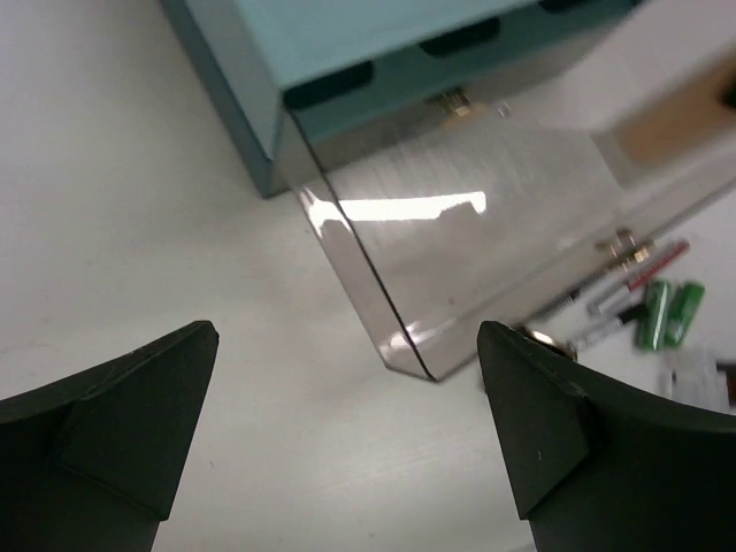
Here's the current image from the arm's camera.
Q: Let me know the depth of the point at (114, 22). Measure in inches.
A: 13.2 inches from the camera.
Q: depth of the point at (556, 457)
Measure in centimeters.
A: It's about 9.2 centimeters away.
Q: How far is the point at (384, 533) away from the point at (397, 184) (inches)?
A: About 10.7 inches, straight-line.
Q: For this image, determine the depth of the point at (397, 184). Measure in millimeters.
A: Maybe 376 millimeters.
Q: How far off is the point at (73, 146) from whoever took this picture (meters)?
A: The point at (73, 146) sits about 0.316 meters away.
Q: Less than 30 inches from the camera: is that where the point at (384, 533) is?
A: yes
